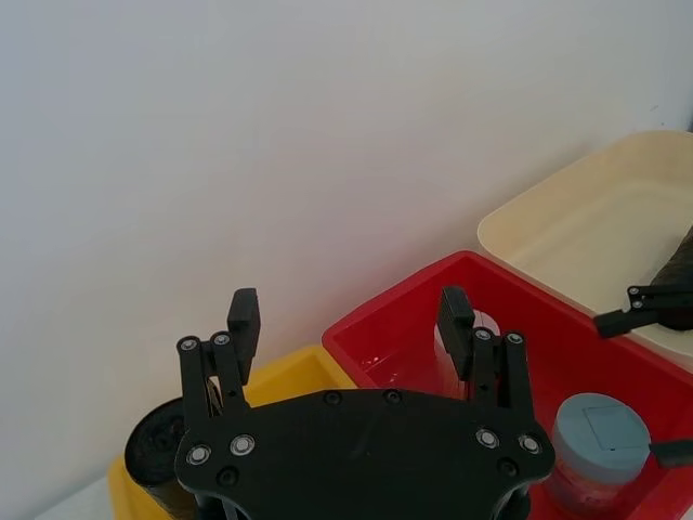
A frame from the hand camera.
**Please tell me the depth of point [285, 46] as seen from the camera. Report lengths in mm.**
about 311 millimetres

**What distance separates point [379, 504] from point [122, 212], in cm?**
about 27.8 centimetres

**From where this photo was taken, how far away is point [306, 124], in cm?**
about 34.8 centimetres

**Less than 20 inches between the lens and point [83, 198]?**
yes

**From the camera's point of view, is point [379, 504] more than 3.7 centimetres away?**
yes

